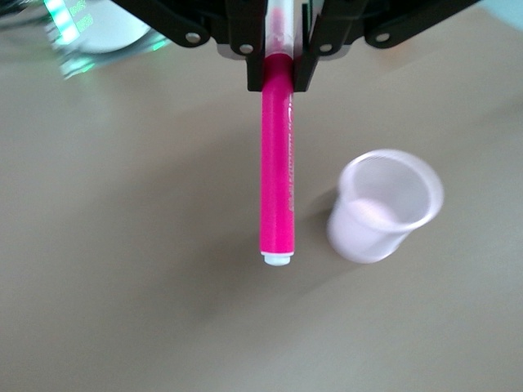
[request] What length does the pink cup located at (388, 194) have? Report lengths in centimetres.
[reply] approx. 13.6 cm
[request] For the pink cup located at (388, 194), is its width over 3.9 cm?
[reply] yes
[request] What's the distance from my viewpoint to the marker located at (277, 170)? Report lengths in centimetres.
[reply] approx. 13.6 cm
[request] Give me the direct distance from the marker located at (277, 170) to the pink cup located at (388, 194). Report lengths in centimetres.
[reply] approx. 27.3 cm
